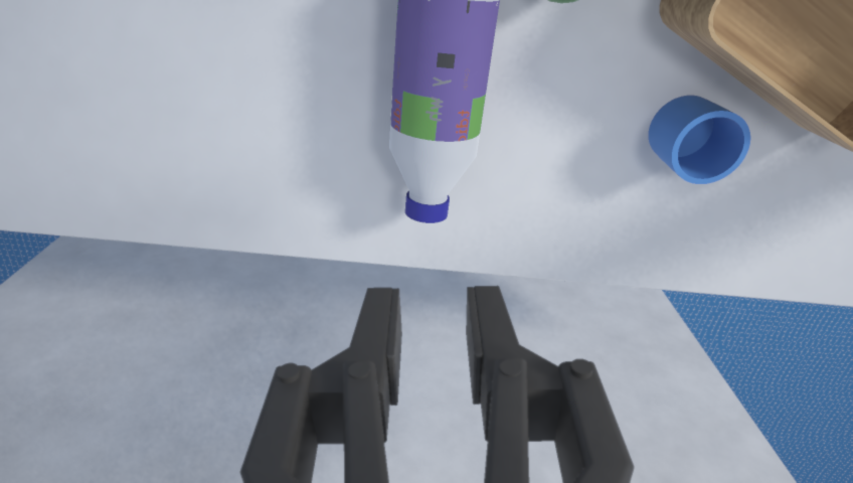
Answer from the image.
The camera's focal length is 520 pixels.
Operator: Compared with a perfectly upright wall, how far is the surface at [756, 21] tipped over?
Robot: 90 degrees
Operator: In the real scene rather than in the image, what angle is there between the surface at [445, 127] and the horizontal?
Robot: 8 degrees
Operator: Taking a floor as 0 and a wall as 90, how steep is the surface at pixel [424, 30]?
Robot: 26 degrees
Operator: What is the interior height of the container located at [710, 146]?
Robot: 3.8 cm
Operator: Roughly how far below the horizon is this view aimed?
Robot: 60 degrees
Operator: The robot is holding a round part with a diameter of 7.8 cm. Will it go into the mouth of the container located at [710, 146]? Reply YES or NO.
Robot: NO
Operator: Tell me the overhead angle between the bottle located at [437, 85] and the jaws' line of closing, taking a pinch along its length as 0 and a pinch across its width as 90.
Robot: 83 degrees
